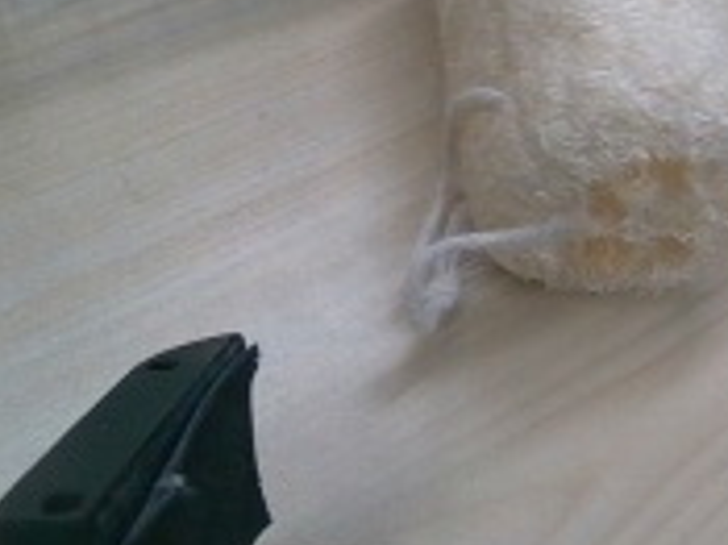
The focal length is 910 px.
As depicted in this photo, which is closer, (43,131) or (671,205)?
(671,205)

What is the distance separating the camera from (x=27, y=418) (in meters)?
0.148

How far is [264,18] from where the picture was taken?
191 millimetres

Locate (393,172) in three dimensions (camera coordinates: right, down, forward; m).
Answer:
(0.006, -0.019, 0.179)

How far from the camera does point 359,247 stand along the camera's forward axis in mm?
171

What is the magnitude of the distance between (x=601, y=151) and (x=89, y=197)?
90 mm

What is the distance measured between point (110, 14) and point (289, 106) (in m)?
0.038

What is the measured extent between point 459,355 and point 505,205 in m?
0.031

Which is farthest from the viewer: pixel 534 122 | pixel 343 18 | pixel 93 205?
pixel 343 18

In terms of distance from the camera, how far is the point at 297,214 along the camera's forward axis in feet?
0.563

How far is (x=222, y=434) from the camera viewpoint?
8.9cm

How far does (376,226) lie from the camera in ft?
0.568

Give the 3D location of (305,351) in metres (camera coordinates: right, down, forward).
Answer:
(-0.010, 0.014, 0.160)

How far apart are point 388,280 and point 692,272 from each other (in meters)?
0.055

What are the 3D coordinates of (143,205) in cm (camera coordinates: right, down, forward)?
(-3.8, -1.2, 16.8)

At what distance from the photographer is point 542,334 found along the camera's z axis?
0.169m

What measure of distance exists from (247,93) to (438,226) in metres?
0.045

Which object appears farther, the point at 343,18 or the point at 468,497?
the point at 343,18

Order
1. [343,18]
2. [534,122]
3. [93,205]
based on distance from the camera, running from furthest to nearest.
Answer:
[343,18] → [93,205] → [534,122]

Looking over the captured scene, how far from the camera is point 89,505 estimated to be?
2.70 inches

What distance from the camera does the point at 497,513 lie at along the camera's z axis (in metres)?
0.152

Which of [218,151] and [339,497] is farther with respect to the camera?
[218,151]
